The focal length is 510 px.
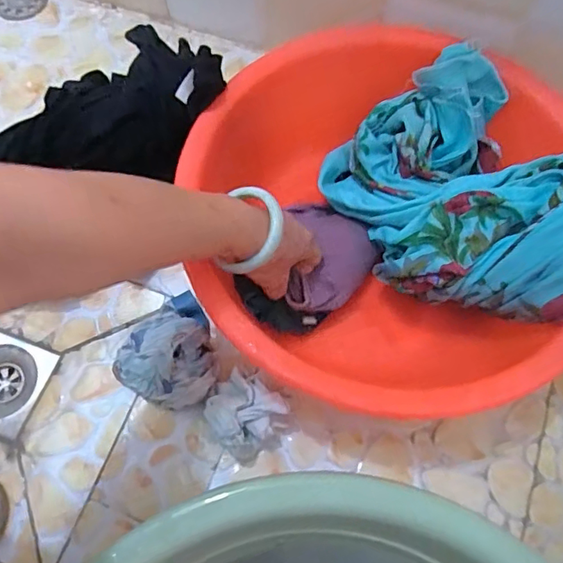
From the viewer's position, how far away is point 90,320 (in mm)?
557

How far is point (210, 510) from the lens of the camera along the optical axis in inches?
13.52

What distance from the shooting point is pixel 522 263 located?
425 mm

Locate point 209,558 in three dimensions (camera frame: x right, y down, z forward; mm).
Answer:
(-53, 205, 378)

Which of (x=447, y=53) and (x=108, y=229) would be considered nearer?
(x=108, y=229)

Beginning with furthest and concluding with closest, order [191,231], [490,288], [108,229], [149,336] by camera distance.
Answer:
[149,336] → [490,288] → [191,231] → [108,229]

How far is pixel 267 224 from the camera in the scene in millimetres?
418

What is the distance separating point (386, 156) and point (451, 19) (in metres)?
0.166

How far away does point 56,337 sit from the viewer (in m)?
0.555

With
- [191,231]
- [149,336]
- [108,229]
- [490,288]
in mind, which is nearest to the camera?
[108,229]

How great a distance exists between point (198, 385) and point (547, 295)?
0.323m

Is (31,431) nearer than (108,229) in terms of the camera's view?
No

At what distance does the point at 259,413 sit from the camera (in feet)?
1.574

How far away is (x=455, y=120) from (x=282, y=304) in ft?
0.848

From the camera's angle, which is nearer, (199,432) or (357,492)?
(357,492)

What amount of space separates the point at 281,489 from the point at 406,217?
11.52 inches

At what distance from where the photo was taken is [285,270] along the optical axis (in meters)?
0.466

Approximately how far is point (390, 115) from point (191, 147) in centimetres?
21.7

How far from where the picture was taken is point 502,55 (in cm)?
56.0

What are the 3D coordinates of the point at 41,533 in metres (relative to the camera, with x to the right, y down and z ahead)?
(-0.226, 0.237, 0.480)

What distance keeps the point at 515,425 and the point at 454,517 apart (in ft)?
0.713

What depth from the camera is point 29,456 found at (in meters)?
0.510

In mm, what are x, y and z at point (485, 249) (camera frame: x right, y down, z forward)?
(179, -29, 449)
